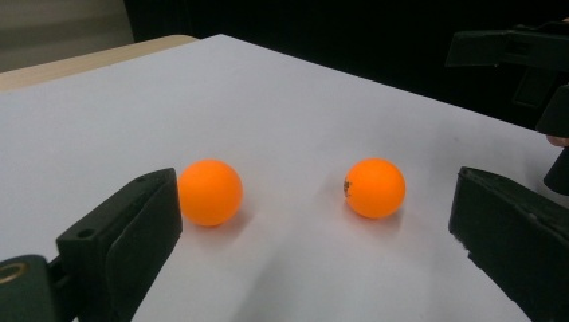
Between the spot at pixel 356,78 and the spot at pixel 204,181, the one more in the foreground is the spot at pixel 204,181.
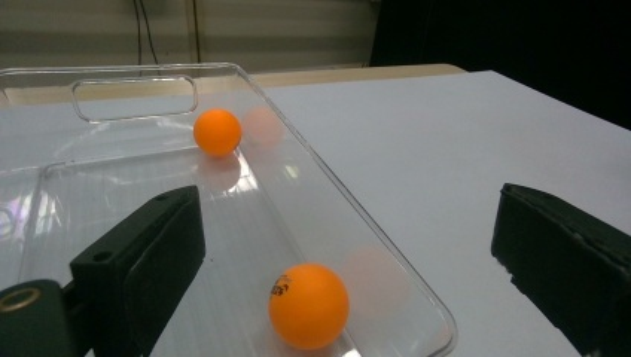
Between the spot at pixel 255,338 and the spot at pixel 125,55, the one more in the foreground is the spot at pixel 255,338.
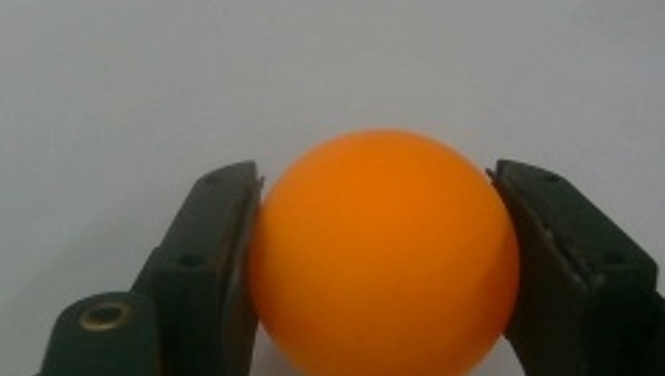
Between the spot at pixel 405,318 and the spot at pixel 124,180, the one more in the foreground is the spot at pixel 405,318.
